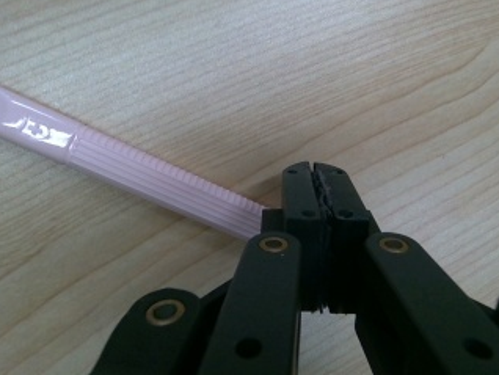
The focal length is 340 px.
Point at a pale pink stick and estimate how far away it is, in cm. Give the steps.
Pixel: (113, 160)
Edges: (93, 171), (108, 136)
Size in the image = sqrt((108 - 93)^2 + (171 - 136)^2) = 38 px
Actual size ≈ 1.1 cm
Depth = focal length * actual size / size in the image = 340 * 1.1 / 38 = 9.8 cm
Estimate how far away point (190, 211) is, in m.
0.101
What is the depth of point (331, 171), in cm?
9.5
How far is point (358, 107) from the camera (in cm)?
11.5
